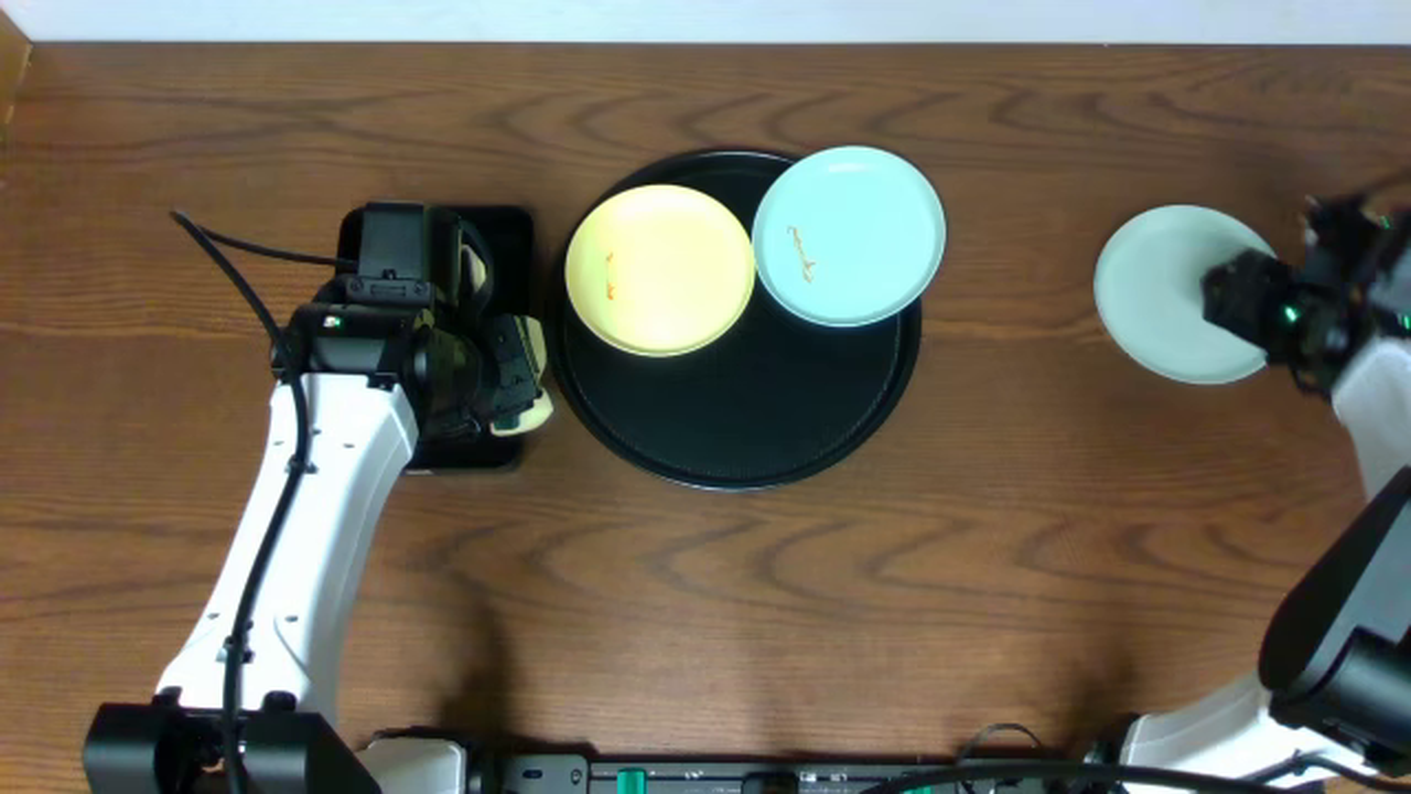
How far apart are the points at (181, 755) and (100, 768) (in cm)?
5.7
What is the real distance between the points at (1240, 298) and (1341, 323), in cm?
14.8
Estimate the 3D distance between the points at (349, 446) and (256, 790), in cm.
16.2
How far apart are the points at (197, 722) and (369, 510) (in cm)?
12.5
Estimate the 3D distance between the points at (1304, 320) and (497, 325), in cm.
58.8
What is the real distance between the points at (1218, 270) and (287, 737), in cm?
80.2
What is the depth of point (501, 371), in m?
0.710
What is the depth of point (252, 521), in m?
0.464
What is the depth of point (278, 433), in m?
0.496
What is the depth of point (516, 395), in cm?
70.7
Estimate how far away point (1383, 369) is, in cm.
59.3
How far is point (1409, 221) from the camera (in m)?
0.677
